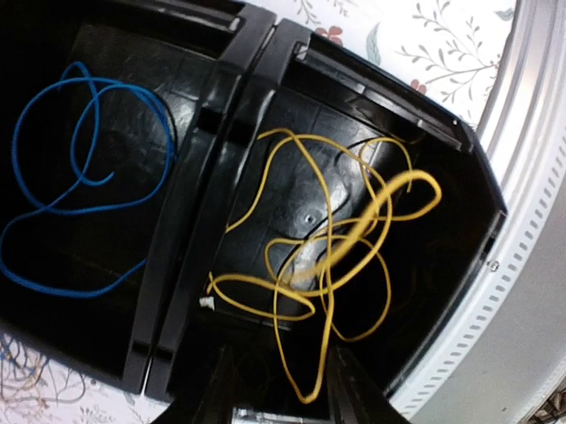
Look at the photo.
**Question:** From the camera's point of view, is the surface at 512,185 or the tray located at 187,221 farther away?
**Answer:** the surface at 512,185

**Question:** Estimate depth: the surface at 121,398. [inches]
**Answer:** 8.1 in

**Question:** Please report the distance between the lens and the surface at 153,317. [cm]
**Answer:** 9.7 cm

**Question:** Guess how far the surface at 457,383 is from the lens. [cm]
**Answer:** 25.5 cm

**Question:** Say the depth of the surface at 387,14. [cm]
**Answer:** 14.9 cm

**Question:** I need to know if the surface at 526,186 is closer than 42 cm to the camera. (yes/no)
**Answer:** yes

